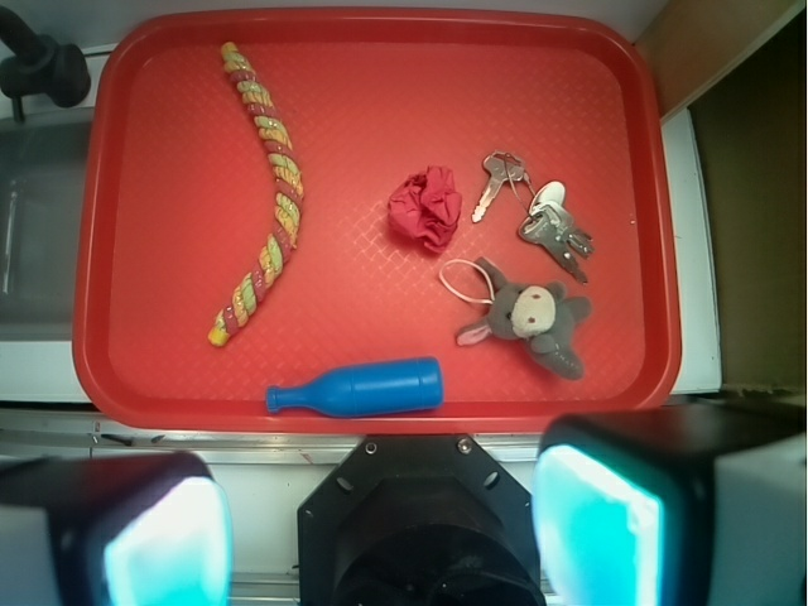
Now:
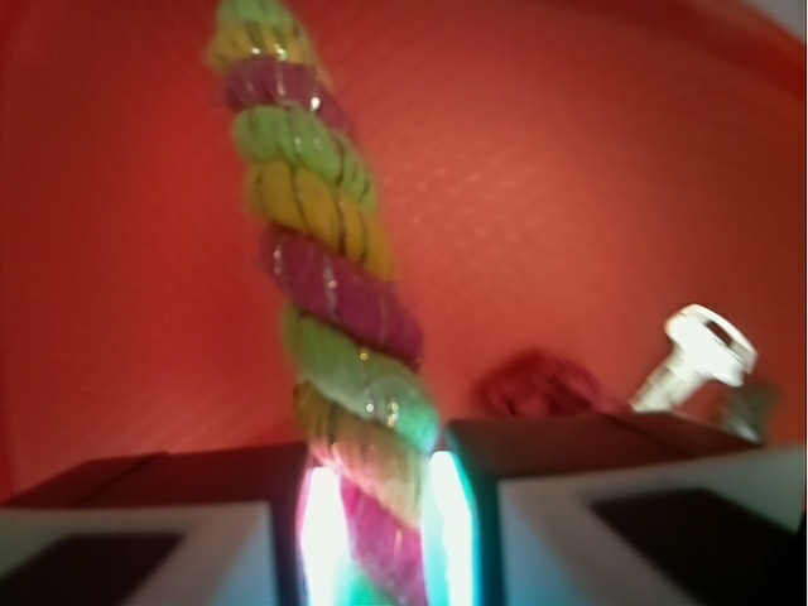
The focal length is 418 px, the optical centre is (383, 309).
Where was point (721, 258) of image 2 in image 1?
[496, 125]
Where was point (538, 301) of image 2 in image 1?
[406, 159]
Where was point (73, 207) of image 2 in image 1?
[167, 149]
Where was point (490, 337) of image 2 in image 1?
[386, 181]
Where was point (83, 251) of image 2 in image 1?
[171, 169]
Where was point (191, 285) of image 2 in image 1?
[229, 178]
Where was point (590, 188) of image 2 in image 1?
[417, 104]
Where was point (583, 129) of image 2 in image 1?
[407, 80]
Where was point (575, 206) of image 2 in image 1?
[412, 113]
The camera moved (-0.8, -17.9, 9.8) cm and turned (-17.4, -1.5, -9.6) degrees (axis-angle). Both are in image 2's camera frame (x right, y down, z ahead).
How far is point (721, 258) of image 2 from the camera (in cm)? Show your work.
In image 1: (496, 125)
Lens distortion: too large to triangulate
Estimated depth ≈ 14.5 cm
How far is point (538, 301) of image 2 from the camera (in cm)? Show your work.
In image 1: (406, 159)
Lens distortion: small
With the camera's turn undone = (406, 159) rotated by (17.4, 1.5, 9.6) degrees = (463, 1)
Parallax in y = 1 - 301 = -300 px
Pixels from centre = 1 - 309 = -308 px
Depth = (focal length × move down - pixels from centre × move ahead) / parallax = (418 × (-17.9) - (-308) × 9.8) / (-300) = (-7482.2 - (-3018.4)) / (-300) = -4463.8 / (-300) = 14.9 cm
